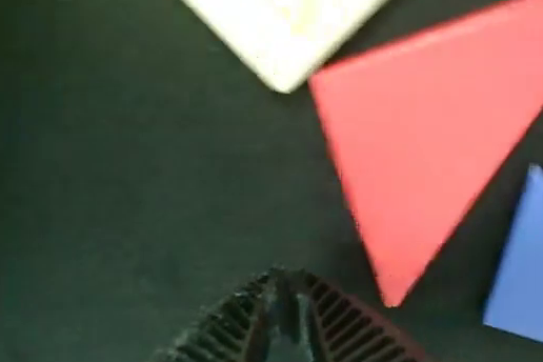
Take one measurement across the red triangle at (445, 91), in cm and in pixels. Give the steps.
True size ≈ 4.1 cm
Endpoints: (383, 46), (516, 143)
Size in pixels = sqrt((516 - 383)^2 + (143 - 46)^2) = 165 px
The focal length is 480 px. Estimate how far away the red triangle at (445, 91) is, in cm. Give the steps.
Distance = focal length * true size / size in pixels = 480 * 4.1 / 165 = 11.9 cm
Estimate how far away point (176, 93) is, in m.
0.114
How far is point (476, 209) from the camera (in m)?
0.128
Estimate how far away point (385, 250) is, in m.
0.133
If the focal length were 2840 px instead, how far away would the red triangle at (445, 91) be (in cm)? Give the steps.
Distance = focal length * true size / size in pixels = 2840 * 4.1 / 165 = 70.6 cm
